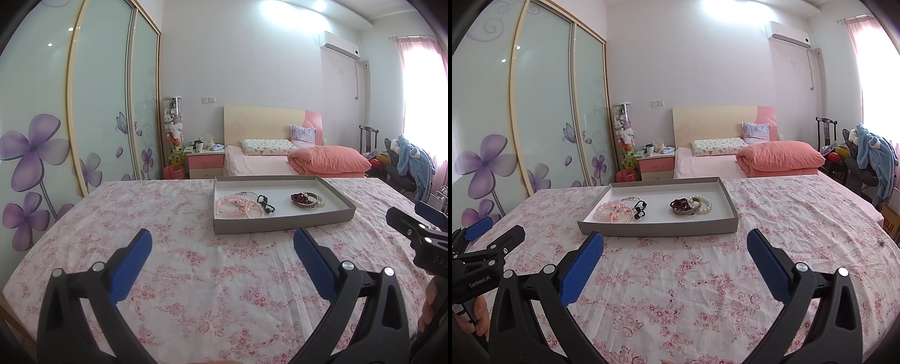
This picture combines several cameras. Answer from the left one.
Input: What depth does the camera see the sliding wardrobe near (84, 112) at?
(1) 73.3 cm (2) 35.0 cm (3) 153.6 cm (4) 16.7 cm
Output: (1)
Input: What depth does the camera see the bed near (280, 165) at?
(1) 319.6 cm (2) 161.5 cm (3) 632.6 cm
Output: (2)
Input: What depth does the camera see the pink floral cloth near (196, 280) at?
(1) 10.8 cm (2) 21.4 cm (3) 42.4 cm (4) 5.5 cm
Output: (2)
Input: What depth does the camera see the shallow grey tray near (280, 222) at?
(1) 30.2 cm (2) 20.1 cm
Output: (1)
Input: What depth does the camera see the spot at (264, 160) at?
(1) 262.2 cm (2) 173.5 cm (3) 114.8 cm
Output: (2)
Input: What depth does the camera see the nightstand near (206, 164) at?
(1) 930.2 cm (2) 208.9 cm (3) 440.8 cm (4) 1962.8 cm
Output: (2)
